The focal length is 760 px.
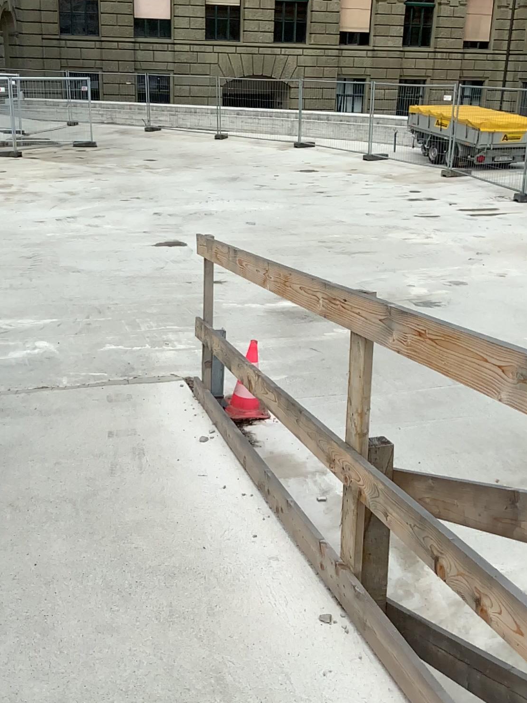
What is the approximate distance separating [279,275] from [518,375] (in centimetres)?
157

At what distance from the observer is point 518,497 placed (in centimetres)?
188

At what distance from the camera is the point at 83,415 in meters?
4.49

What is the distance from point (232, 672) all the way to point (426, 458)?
2484mm

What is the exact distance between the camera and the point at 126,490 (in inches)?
138

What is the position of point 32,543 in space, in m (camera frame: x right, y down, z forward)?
(-0.91, 0.76, 3.03)

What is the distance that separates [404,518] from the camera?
2073 mm

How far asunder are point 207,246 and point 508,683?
103 inches

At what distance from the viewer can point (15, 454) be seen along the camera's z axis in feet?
12.9

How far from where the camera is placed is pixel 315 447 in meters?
2.62

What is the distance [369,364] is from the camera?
234cm

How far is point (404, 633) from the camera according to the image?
2304mm

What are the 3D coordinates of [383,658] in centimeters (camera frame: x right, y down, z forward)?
(34, 88, 223)

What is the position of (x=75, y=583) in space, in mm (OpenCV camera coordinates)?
(-672, 827, 2751)

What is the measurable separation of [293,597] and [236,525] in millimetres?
577

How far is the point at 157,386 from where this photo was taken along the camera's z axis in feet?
16.4

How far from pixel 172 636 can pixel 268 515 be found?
899mm
